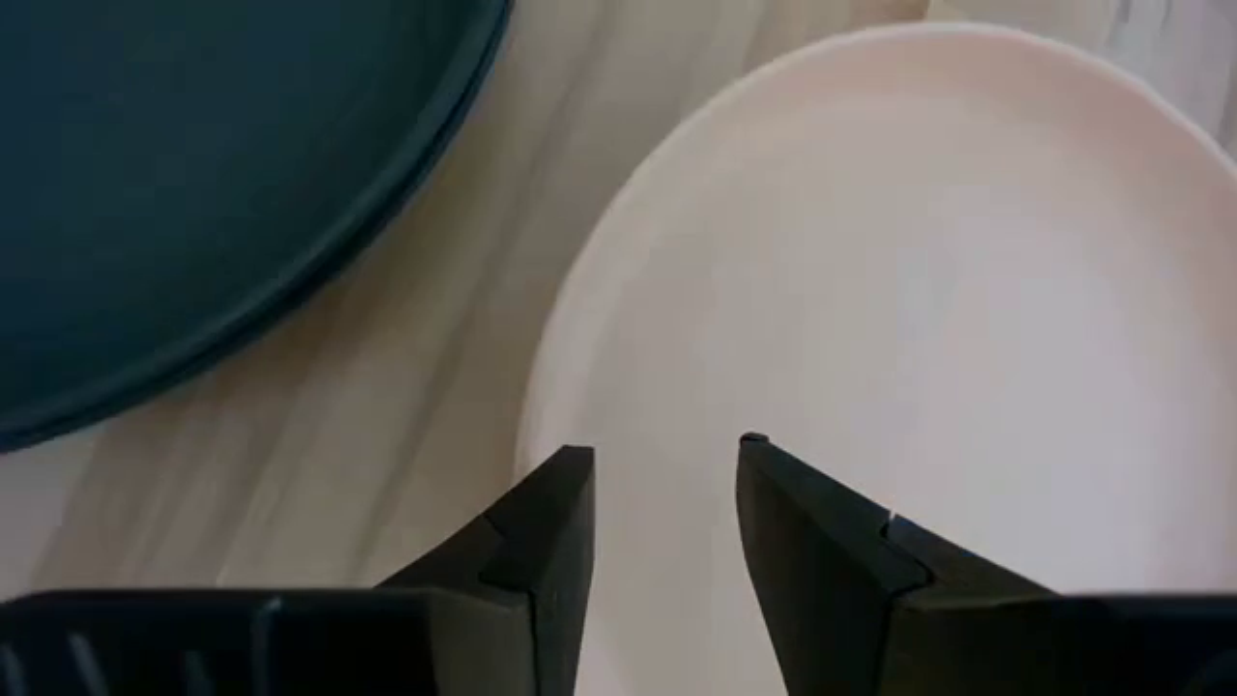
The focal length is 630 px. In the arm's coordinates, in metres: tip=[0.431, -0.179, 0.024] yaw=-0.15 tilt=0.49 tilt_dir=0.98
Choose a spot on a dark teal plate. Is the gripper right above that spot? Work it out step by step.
Dark teal plate: at (229, 126)
Going straight down, the gripper lands at: (636, 446)
Gap right in the picture ≈ -0.083 m
Gap up in the picture ≈ 0.063 m
Picture right, in the arm's axes = (cos(yaw), sin(yaw)) = (cos(-0.15), sin(-0.15)) = (0.989, -0.149)
Picture up, in the arm's axes = (-sin(yaw), cos(yaw)) = (0.149, 0.989)
Move = gap right * picture right + gap up * picture up = -0.083 * (0.989, -0.149) + 0.063 * (0.149, 0.989) = (-0.073, 0.075) m
Goal = tip + move = (0.431, -0.179) + (-0.073, 0.075) = (0.358, -0.104) m
Length of the move = sqrt((-0.073)^2 + 0.075^2) = 0.105 m
Lined up (within 0.02 m)? 0.105 >= 0.02, so no
